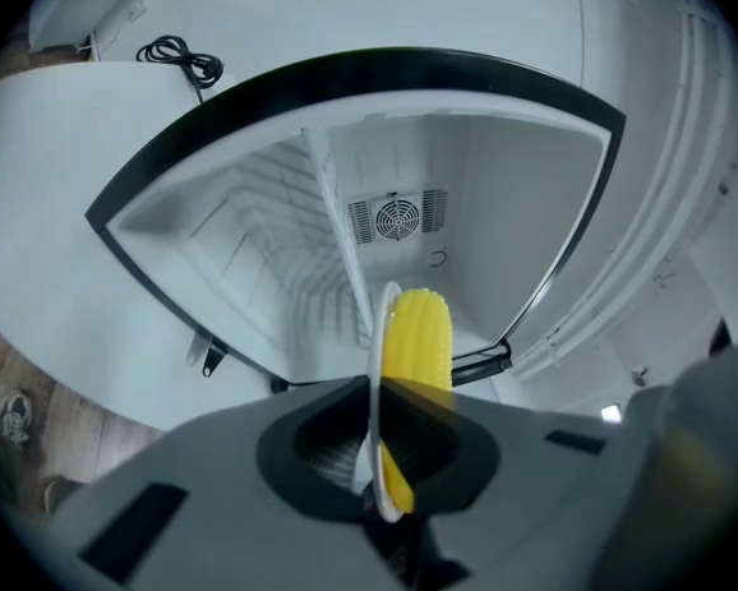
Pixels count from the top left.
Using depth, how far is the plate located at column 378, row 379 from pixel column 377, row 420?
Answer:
2.7 cm.
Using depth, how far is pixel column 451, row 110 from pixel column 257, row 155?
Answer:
26.7 cm.
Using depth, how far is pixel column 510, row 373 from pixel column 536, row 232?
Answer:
308.7 cm.
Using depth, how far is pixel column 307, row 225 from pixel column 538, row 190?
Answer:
34.1 cm.
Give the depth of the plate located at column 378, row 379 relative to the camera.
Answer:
10.8 cm.
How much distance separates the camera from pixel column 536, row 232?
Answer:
17.7 cm.
